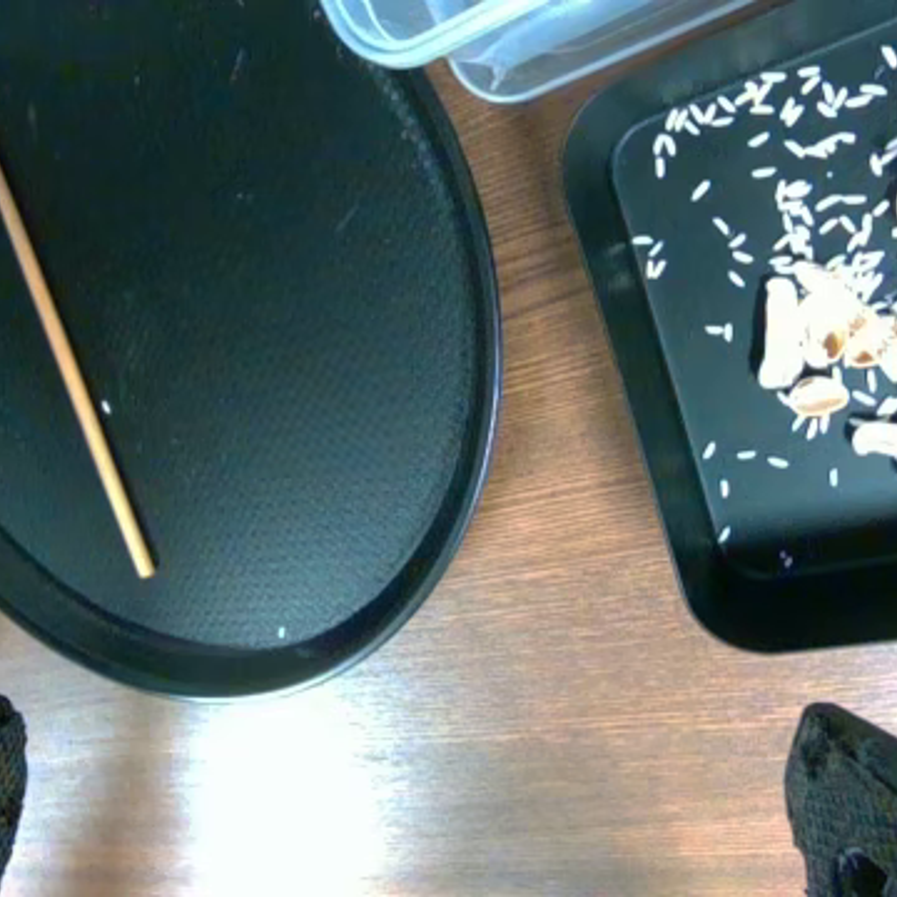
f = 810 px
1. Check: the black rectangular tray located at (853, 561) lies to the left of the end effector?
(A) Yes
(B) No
B
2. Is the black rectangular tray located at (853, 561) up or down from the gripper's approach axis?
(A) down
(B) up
A
